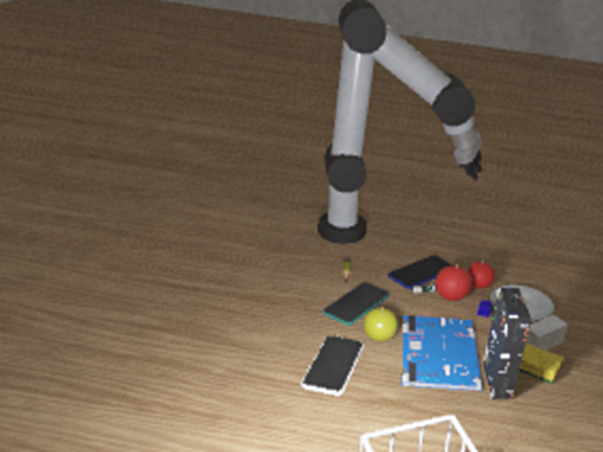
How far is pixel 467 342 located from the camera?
131.0 centimetres

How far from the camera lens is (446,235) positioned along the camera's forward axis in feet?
5.67

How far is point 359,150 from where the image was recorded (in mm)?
1603

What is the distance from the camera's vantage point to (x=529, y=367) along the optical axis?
4.016 feet

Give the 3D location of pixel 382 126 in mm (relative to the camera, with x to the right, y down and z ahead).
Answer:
(292, -347, 2440)

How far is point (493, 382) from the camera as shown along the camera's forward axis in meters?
1.17

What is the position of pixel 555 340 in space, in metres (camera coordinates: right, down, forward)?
(0.509, 0.227, 1.300)

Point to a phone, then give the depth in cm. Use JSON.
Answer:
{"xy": [333, 365], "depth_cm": 125.0}

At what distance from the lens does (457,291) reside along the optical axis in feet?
4.65

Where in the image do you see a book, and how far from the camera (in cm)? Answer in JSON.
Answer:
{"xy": [439, 352], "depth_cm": 128.0}

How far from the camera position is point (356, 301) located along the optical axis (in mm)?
1440

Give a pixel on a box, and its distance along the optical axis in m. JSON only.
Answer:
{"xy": [506, 342], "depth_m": 1.112}

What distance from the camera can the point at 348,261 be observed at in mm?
1570
